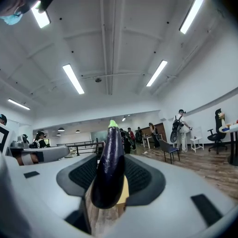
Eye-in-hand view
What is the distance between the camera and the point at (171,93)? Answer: Maybe 3155 mm.
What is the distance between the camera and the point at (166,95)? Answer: Maybe 3516 mm.
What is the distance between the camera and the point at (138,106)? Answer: Maybe 3906 mm.
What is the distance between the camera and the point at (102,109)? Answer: Maybe 3569 mm.
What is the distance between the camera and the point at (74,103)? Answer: Maybe 3415 mm.
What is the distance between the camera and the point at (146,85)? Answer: Maybe 2694 mm.
